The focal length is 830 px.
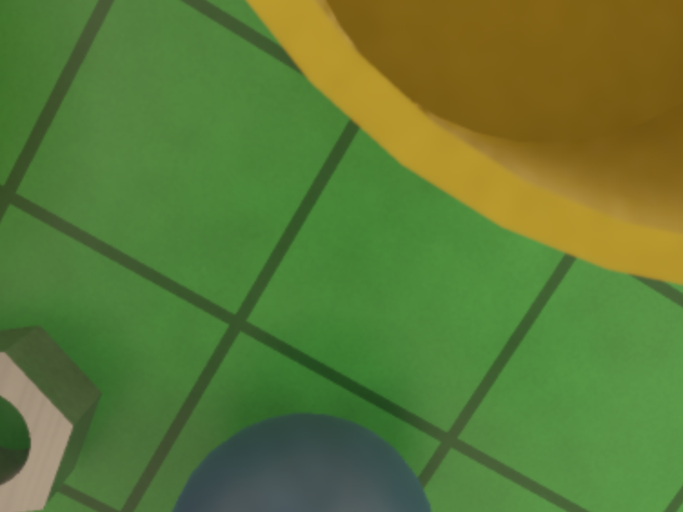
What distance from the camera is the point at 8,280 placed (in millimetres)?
138

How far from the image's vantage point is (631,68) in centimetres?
12.2

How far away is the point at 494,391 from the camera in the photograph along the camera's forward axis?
13.8 cm

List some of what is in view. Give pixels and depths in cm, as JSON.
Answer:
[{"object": "mug", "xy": [643, 31], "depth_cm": 12.1}]

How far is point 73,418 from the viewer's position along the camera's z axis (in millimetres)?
129

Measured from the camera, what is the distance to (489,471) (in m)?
0.14

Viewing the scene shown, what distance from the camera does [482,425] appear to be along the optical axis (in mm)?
140

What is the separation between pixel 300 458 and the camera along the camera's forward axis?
11.2 cm
